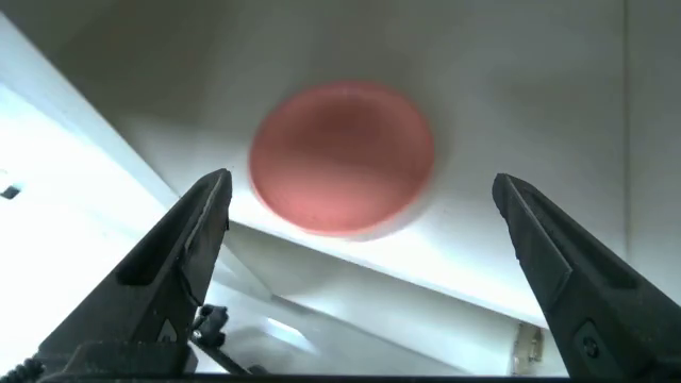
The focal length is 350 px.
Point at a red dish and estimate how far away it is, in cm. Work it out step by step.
Location: (344, 153)
Edges: (250, 158), (433, 158)
Apparent span = 433 − 250 = 183 px
Physical span ≈ 17.6 cm
Distance = focal length × physical span ÷ apparent span = 350 × 17.6 ÷ 183 = 33.7 cm
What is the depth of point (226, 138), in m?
0.38
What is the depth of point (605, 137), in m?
0.32
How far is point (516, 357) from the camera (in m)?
0.38
